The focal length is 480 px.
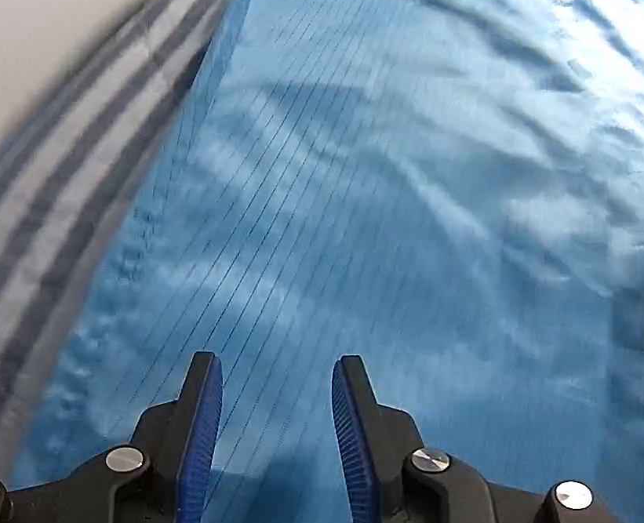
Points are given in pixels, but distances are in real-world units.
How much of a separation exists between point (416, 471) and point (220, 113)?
17.6cm

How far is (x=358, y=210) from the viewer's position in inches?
7.64

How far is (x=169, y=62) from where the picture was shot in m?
0.222

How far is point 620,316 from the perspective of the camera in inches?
7.85

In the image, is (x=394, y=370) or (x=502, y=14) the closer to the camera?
(x=394, y=370)

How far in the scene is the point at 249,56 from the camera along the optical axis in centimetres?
23.2

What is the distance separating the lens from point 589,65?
318 millimetres

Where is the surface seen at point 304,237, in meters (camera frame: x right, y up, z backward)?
(-0.006, 0.009, -0.183)

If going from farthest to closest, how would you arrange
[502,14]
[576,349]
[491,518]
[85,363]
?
[502,14]
[576,349]
[85,363]
[491,518]

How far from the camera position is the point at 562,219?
0.733 feet

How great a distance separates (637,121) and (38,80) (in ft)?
1.291

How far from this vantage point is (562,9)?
14.37 inches

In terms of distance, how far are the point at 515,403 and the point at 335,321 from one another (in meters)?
0.076

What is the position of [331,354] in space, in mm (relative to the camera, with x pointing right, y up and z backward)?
(3, -31, -162)

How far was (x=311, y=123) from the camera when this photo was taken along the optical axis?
214 millimetres

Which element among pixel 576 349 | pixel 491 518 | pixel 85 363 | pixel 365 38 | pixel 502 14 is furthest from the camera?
pixel 502 14

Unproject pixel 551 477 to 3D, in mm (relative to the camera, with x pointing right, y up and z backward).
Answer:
(88, -80, -154)

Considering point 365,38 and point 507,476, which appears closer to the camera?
point 507,476

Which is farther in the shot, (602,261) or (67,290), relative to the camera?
(602,261)

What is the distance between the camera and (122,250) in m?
0.162

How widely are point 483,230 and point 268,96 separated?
0.116 metres

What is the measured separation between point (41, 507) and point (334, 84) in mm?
219

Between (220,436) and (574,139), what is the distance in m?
0.253
